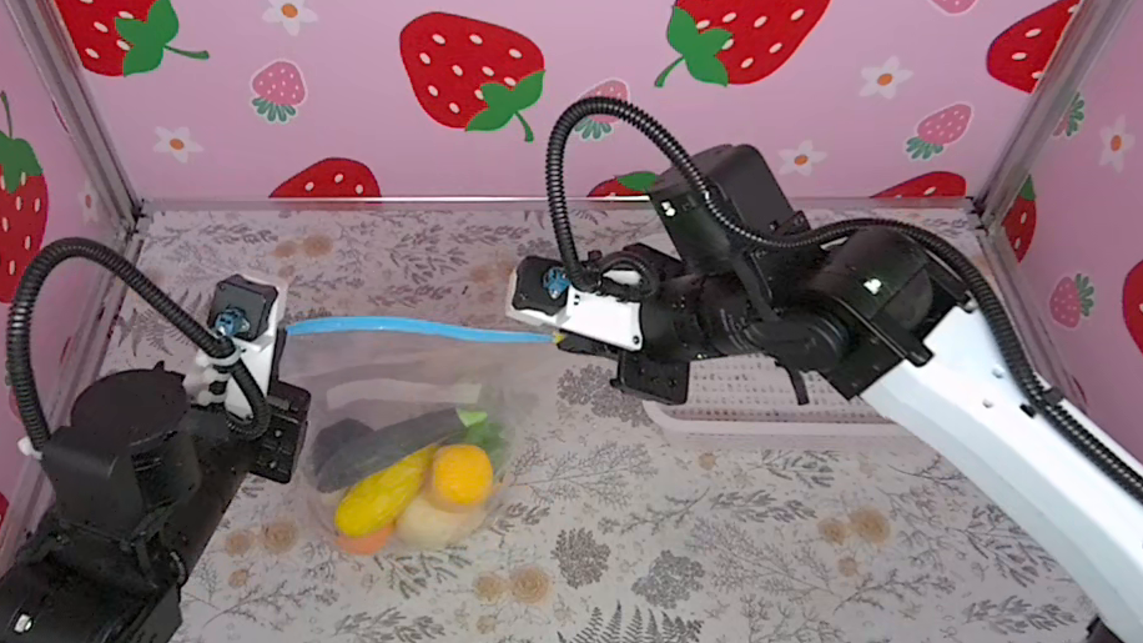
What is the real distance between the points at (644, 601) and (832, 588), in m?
0.189
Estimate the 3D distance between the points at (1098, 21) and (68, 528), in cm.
113.6
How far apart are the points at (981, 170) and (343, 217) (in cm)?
87.2
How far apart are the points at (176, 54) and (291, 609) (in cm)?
65.6
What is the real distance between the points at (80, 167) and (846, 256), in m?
1.026
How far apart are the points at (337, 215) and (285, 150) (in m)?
0.110
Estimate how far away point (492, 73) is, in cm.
112.2
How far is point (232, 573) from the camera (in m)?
0.919
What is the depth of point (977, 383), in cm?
45.4
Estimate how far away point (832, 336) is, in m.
0.464
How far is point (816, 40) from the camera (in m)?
1.085
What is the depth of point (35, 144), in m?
1.047
